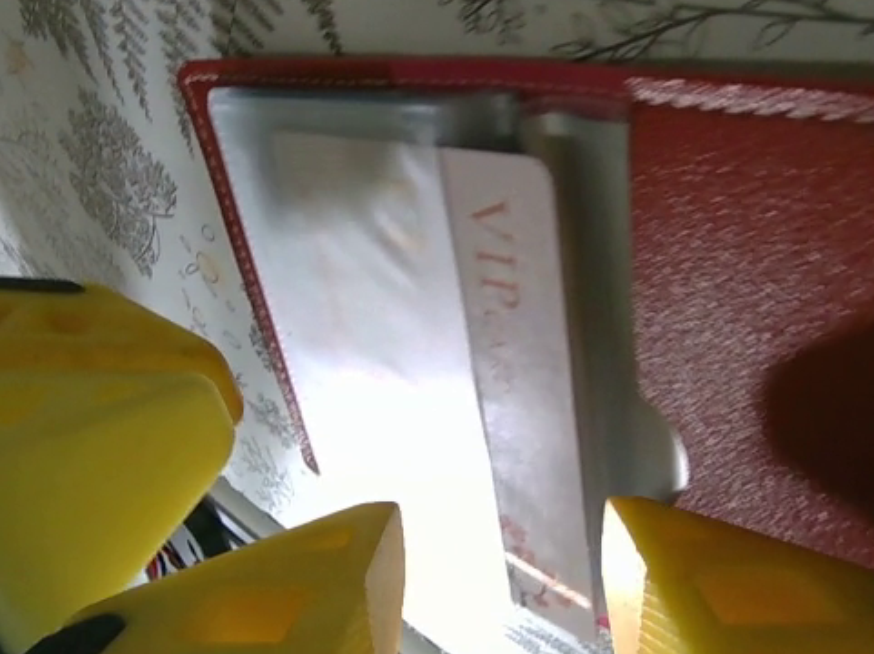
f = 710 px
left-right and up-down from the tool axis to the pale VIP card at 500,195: 0.0 centimeters left; 4.1 centimeters up
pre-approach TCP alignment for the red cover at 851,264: 3.5 centimeters right; 4.1 centimeters up
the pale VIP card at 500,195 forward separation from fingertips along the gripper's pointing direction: 1.7 centimeters
